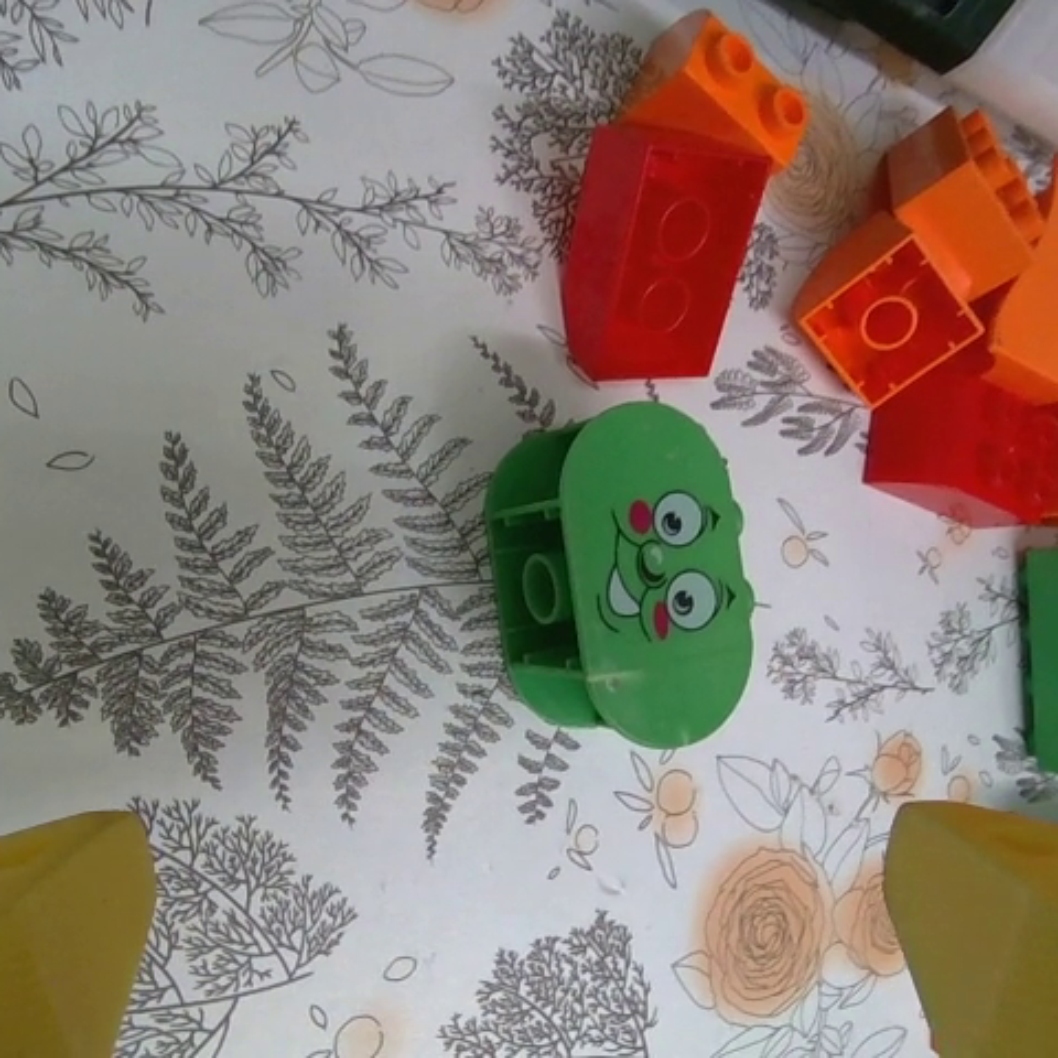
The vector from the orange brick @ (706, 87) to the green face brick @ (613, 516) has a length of nine centimetres.
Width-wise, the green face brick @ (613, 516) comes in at five centimetres.
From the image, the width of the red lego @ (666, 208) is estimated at four centimetres.
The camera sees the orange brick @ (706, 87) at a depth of seventeen centimetres.
